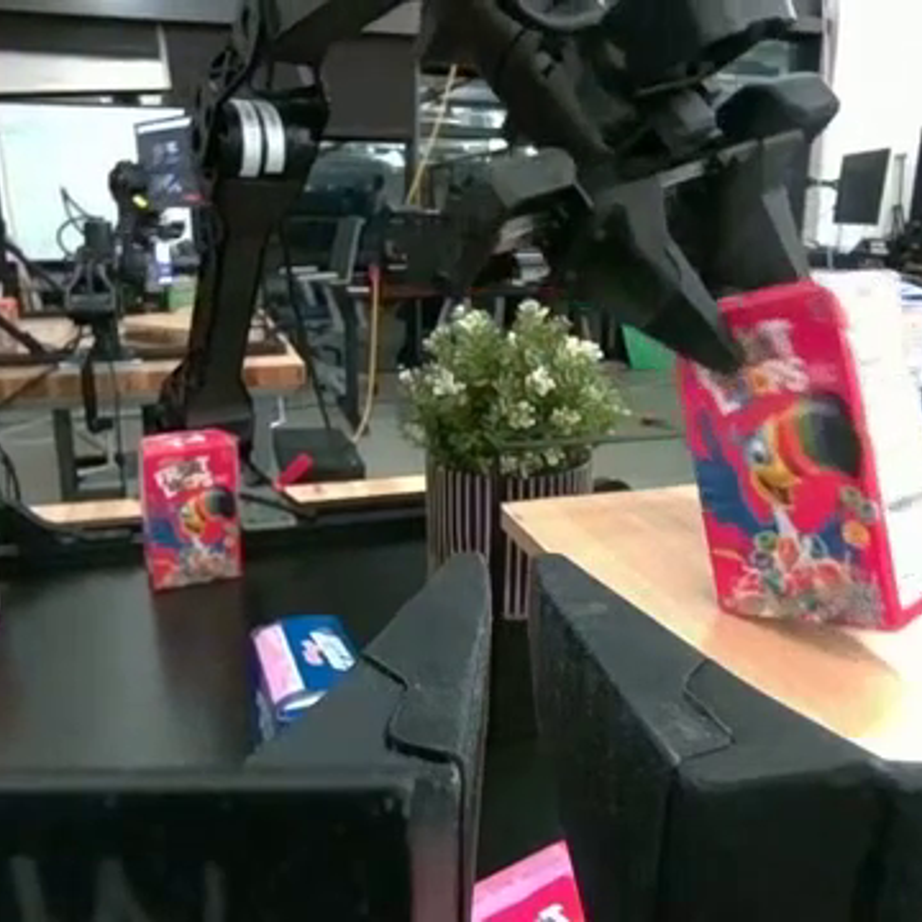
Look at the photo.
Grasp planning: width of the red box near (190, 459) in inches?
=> 2.9
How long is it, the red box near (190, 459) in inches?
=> 5.0
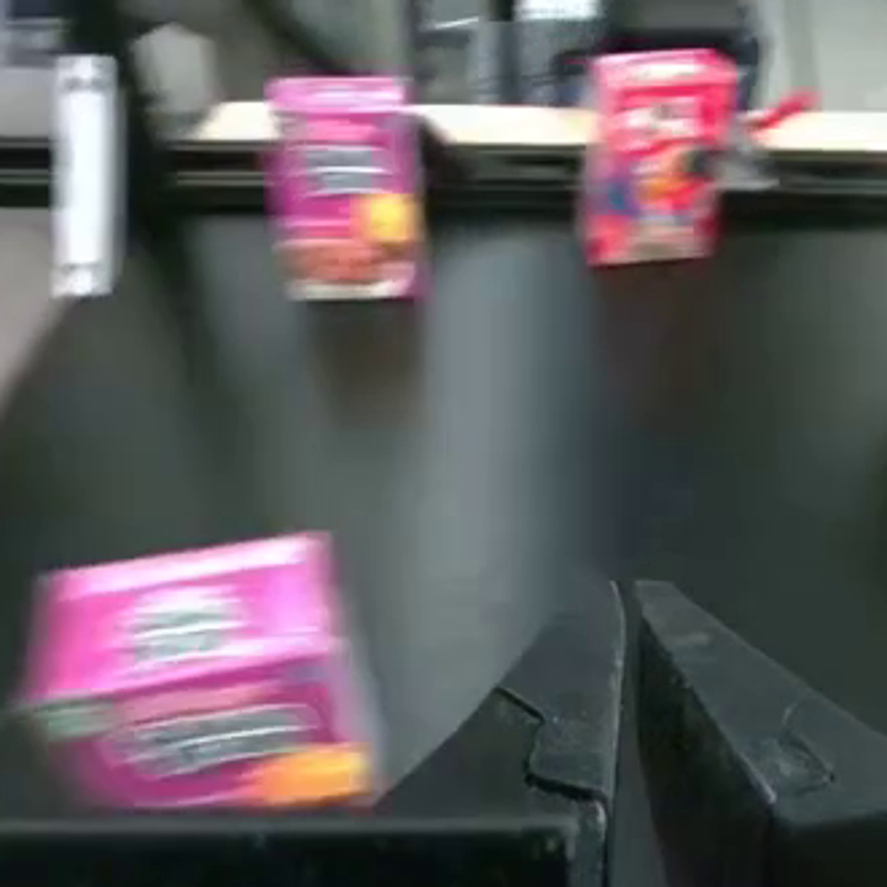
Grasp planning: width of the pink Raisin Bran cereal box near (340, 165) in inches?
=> 3.1
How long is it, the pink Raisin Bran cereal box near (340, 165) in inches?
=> 4.8
